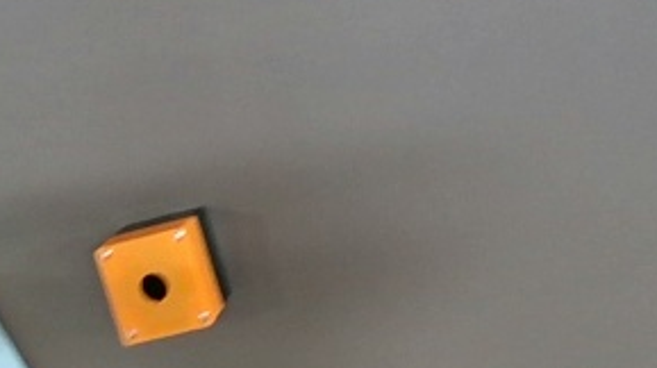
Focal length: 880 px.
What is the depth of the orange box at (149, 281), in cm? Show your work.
True size ≈ 8.3 cm
Edge pixels: (107, 294), (214, 263)
Apparent size = √((214 - 107)² + (294 - 263)²) = 111 px
Depth = focal length · true size / apparent size = 880 · 8.3 / 111 = 65.8 cm
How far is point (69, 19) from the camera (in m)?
0.701
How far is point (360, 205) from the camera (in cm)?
69.9
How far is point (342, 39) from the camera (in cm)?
68.4
